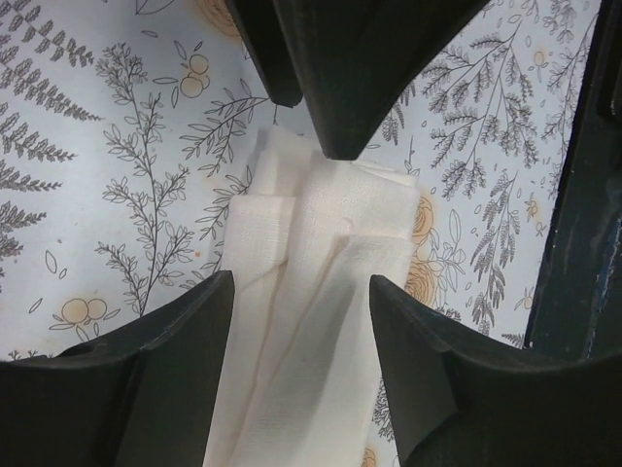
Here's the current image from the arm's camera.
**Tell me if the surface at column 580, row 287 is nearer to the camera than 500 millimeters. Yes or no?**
Yes

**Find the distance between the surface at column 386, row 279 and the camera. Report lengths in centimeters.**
13.4

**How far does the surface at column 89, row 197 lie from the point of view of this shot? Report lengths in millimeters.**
152

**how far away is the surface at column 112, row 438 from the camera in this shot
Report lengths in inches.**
2.5

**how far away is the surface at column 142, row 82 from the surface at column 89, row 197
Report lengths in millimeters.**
52

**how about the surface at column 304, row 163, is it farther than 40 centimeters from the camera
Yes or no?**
No

